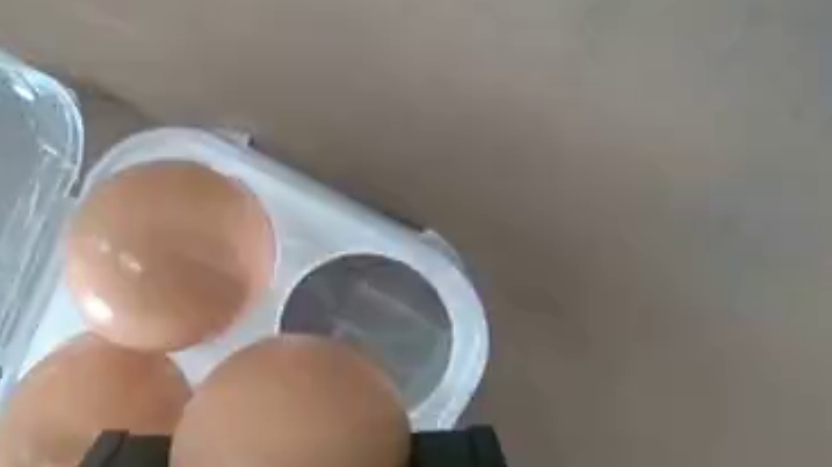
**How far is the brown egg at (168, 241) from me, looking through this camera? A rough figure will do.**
About 7 inches from the camera.

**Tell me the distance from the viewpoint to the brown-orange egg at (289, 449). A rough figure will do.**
The depth is 5 inches.

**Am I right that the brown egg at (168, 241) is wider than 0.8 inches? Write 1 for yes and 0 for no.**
1

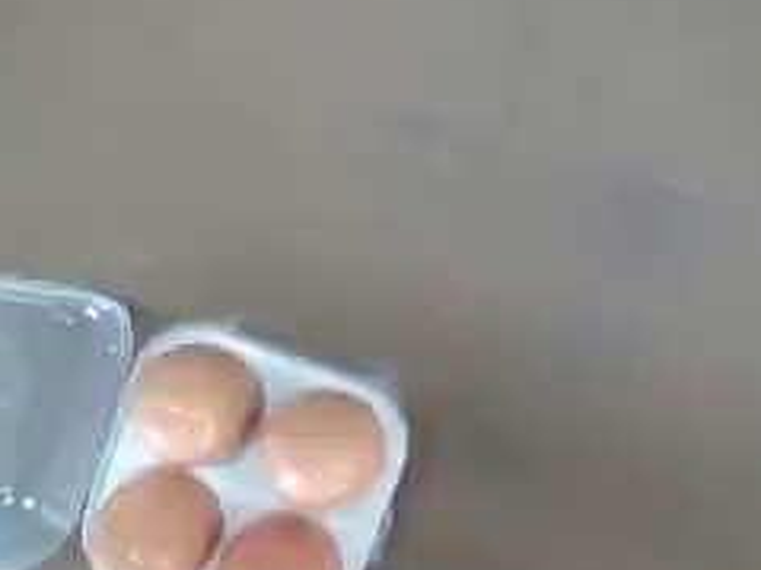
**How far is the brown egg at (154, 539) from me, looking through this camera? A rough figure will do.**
About 17 inches from the camera.

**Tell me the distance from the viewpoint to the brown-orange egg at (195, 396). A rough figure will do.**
The depth is 16 inches.

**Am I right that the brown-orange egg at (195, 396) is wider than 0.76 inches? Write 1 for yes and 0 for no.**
1

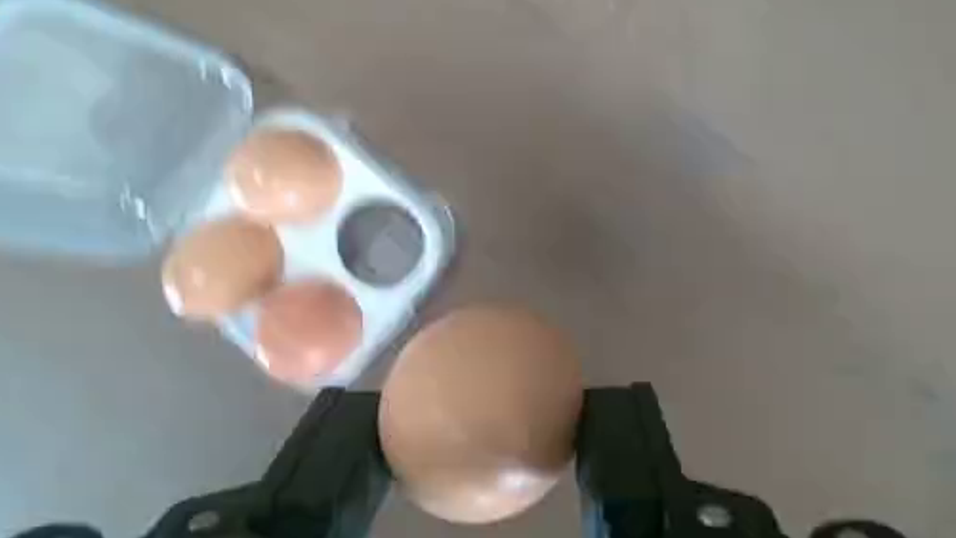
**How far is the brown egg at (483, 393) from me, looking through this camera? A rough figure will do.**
About 5 inches from the camera.

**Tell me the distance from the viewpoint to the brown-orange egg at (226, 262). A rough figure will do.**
The depth is 12 inches.

